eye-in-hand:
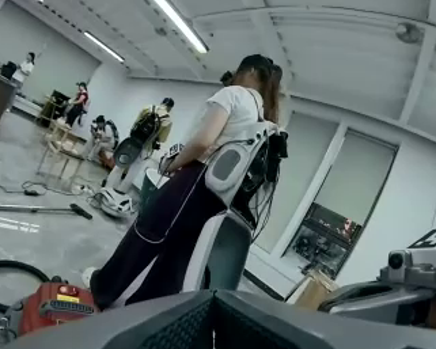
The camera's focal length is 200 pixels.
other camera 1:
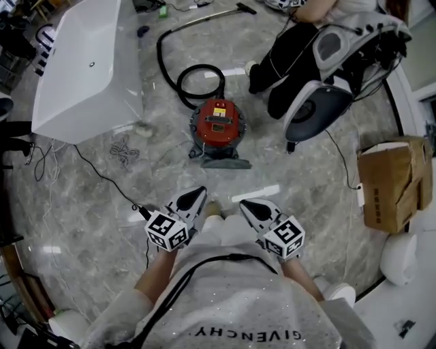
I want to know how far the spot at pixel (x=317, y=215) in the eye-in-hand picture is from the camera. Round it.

2.7m

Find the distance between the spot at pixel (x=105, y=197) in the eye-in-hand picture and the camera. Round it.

2.1m

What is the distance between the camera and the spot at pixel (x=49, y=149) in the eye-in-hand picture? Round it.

2.0m

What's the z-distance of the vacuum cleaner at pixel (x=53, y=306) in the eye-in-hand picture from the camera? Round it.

0.3m

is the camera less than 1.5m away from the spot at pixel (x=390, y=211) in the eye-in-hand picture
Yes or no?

no

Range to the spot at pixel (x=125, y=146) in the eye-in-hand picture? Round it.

2.4m

